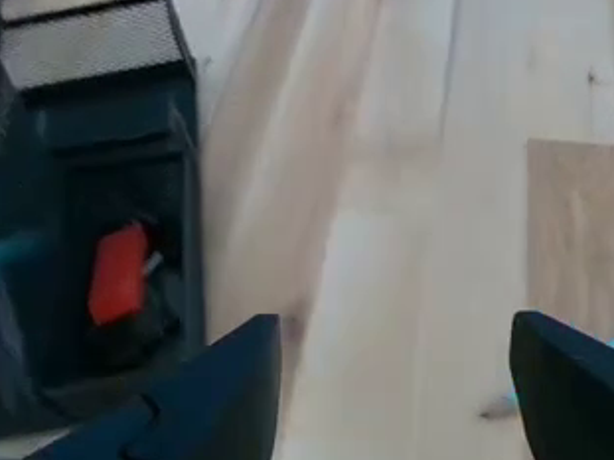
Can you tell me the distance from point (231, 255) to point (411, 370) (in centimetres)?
9.7

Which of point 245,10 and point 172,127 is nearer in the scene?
point 172,127

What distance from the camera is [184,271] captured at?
27.2cm

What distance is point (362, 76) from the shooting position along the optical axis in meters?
0.358

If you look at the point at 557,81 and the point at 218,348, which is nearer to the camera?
the point at 218,348

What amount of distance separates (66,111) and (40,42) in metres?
0.039

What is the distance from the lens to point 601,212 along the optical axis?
11.21 inches

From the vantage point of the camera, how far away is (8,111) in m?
0.237

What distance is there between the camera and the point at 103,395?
0.770 feet

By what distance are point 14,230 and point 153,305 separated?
61 millimetres

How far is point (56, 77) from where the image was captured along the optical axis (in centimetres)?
37.1

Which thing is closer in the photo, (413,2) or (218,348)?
(218,348)

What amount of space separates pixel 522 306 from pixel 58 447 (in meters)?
0.228

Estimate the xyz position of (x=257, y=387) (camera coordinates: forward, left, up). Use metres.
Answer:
(0.087, 0.007, -0.022)

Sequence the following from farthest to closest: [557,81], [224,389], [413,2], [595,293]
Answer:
[413,2] → [557,81] → [595,293] → [224,389]

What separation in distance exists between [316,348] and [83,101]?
20.5 centimetres

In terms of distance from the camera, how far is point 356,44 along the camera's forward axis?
0.375 meters

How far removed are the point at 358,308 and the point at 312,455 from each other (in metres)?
0.063

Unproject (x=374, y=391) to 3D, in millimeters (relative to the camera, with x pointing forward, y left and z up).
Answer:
(246, -26, -63)

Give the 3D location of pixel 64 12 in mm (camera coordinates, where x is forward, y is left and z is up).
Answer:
(350, 130, 117)

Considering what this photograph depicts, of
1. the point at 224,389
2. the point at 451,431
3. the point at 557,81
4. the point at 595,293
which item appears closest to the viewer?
the point at 224,389

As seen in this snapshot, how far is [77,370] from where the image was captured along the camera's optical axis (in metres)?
0.252

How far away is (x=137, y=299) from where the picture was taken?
259 mm
